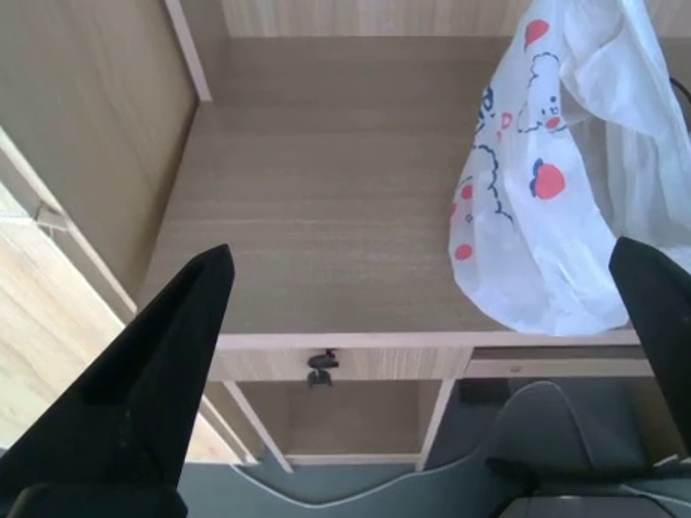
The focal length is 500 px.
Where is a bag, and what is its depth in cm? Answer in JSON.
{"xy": [582, 173], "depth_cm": 36.2}
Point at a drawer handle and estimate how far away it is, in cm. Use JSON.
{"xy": [322, 362], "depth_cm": 48.6}
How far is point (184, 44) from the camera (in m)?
0.565
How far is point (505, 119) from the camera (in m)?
0.410
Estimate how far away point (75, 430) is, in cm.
7.6
